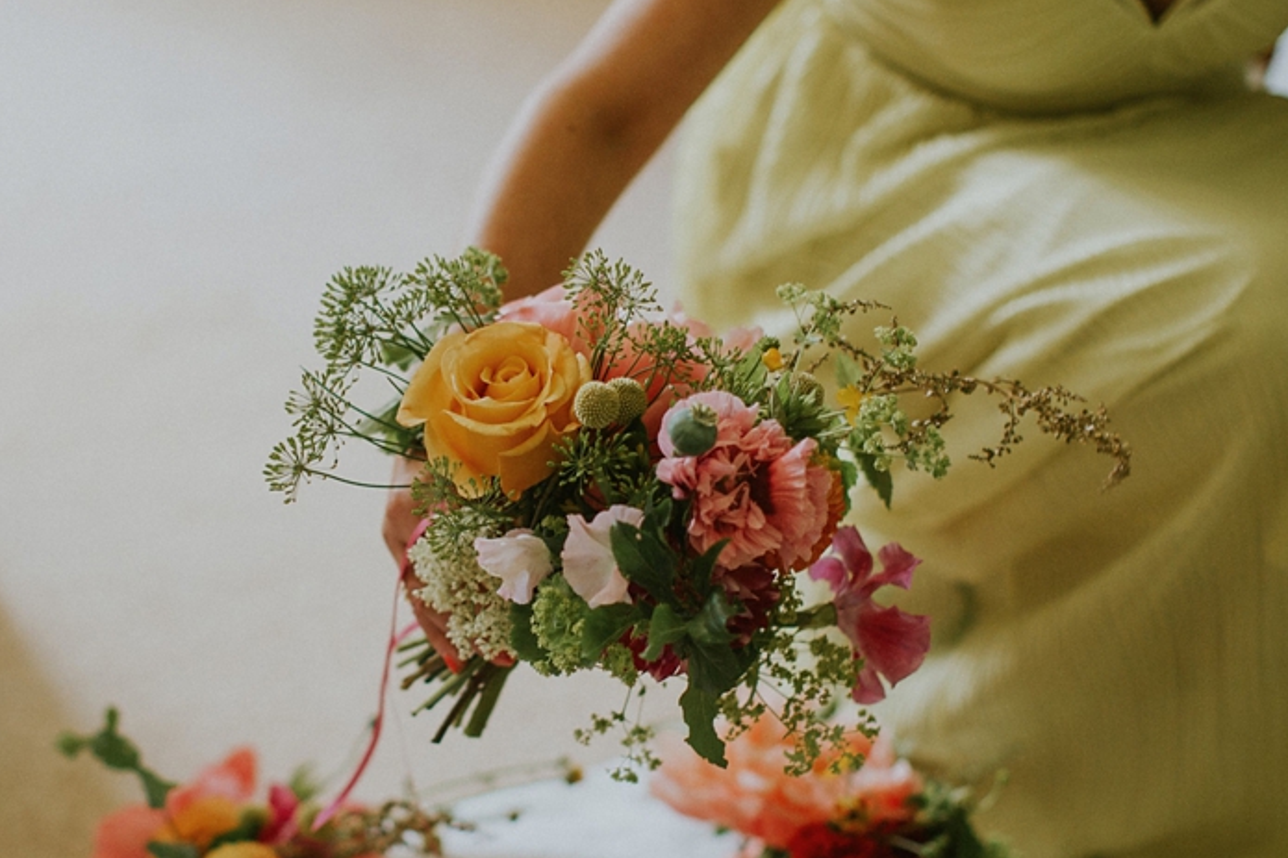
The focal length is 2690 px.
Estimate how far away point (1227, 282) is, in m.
1.422
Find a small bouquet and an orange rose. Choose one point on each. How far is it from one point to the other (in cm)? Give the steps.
Small bouquet: at (640, 484), depth: about 106.3 cm
Orange rose: at (495, 403), depth: about 105.6 cm
Gap across the image: about 6.6 cm
Depth gap = 106.3 - 105.6 = 0.7 cm
Distance = sqrt(gap across the image^2 + depth gap^2) = sqrt(6.6^2 + 0.7^2) = 6.6 cm
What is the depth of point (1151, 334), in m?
1.430
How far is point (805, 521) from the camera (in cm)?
103.7
